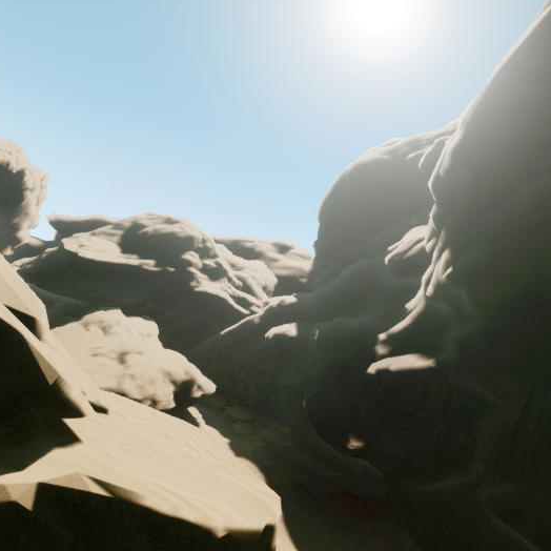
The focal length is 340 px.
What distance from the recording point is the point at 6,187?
63563 millimetres

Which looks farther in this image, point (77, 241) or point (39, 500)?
point (77, 241)

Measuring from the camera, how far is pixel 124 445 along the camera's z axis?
23.3 feet

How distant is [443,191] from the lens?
26459 millimetres

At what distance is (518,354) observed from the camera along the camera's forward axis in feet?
54.0

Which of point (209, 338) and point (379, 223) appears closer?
point (209, 338)

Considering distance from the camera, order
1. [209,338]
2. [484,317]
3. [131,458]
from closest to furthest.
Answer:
[131,458] < [484,317] < [209,338]

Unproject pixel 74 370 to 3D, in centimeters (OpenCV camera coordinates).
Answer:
(-381, 181, 604)

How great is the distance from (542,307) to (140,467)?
59.6 ft

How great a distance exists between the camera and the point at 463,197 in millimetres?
22652

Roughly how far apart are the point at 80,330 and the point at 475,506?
34888 millimetres

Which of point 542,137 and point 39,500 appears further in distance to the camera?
point 542,137

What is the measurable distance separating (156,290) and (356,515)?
38.1 meters

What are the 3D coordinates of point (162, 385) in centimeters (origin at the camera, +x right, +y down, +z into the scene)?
(-1056, 1032, 3014)

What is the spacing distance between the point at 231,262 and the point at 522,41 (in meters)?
62.9

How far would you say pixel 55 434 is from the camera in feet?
18.3

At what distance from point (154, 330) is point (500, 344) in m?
36.0

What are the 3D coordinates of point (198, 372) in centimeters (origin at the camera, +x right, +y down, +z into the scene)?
(-839, 1061, 3526)

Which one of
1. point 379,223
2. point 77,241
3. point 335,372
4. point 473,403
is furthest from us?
point 379,223

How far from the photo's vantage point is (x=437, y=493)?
710 inches

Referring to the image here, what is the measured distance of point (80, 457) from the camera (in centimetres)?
522

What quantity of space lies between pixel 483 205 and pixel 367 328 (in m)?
16.0

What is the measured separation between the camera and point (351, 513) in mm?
26503
